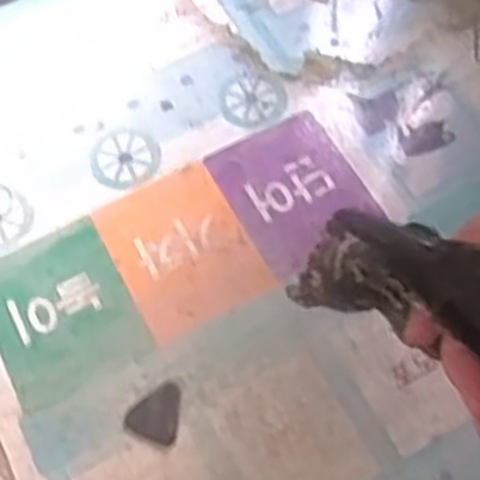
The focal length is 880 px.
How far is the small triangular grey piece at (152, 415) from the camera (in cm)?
42.2
